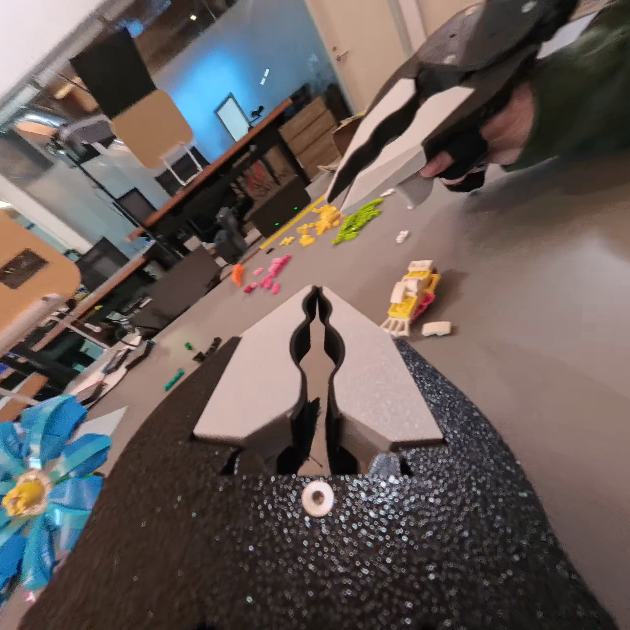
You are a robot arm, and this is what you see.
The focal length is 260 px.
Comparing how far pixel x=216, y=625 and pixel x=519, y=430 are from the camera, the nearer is pixel x=216, y=625.
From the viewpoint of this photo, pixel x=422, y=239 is 9.9 inches away.
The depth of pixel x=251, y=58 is 119.6 inches.
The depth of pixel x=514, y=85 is 6.0 inches.
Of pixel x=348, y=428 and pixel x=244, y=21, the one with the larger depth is pixel x=244, y=21.
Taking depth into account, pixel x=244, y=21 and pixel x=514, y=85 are 165.1 inches apart.
